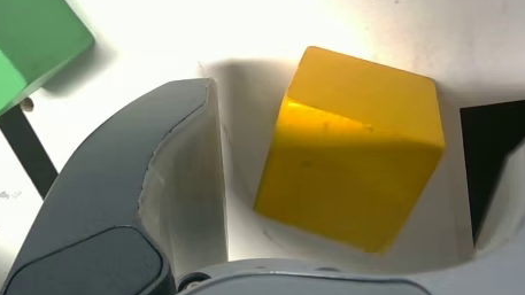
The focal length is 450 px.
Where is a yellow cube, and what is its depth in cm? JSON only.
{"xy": [358, 138], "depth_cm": 11.2}
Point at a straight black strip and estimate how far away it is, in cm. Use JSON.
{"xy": [14, 124], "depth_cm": 20.7}
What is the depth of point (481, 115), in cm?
13.8
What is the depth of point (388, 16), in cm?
13.3
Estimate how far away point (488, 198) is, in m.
0.152
